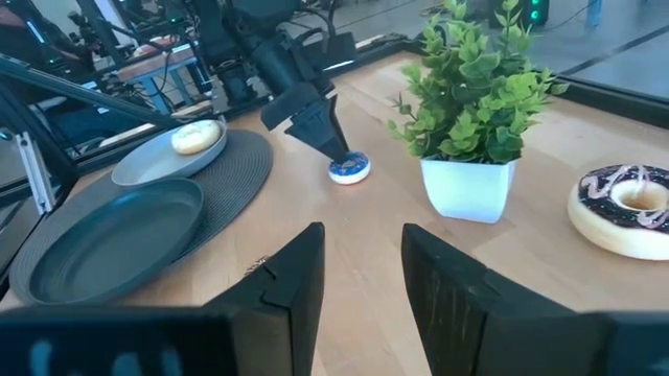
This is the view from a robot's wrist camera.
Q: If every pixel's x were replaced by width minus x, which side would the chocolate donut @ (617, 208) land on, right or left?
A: Left
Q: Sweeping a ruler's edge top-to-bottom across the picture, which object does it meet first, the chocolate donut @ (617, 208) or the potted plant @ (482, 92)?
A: The potted plant
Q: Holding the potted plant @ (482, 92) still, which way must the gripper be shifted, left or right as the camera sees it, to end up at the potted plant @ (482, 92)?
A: Right
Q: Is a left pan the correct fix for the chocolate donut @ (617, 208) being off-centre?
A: No
